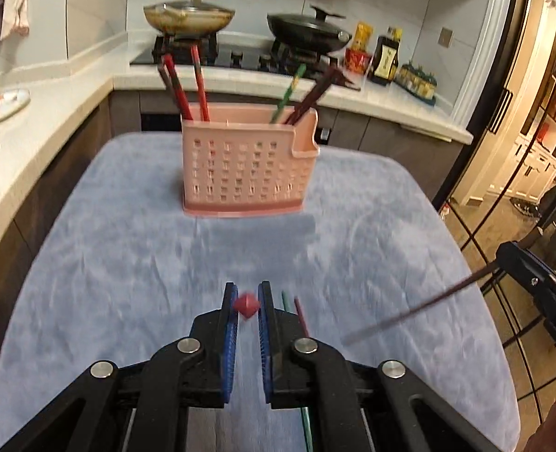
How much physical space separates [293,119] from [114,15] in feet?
3.394

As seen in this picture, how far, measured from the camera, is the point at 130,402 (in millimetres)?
54

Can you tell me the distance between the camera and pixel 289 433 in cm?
22.0

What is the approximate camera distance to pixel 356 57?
105.7 centimetres

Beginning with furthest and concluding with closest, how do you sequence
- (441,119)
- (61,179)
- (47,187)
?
(441,119) > (61,179) > (47,187)

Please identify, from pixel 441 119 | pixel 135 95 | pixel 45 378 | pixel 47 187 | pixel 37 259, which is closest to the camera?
pixel 45 378

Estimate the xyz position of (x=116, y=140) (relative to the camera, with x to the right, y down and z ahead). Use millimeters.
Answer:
(-326, -175, 496)

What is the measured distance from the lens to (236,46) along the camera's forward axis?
1011 millimetres

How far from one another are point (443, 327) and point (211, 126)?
0.404 metres

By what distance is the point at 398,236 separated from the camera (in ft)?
1.484

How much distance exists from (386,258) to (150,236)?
34.0cm

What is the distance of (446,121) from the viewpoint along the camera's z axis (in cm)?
95.8

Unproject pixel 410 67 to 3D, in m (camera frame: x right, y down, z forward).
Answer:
(0.671, -0.753, 1.128)

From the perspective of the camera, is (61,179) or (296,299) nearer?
(296,299)

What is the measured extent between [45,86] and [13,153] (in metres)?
0.373

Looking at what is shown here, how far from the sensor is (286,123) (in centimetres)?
32.6

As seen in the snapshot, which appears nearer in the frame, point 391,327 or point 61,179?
point 391,327

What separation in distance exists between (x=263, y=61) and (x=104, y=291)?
804 millimetres

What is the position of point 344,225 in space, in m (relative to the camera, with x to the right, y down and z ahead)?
(0.106, -0.001, 0.444)

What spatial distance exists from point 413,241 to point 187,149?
0.384 m

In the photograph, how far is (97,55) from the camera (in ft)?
2.252

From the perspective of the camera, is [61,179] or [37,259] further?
[61,179]

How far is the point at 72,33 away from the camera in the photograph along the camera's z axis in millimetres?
496
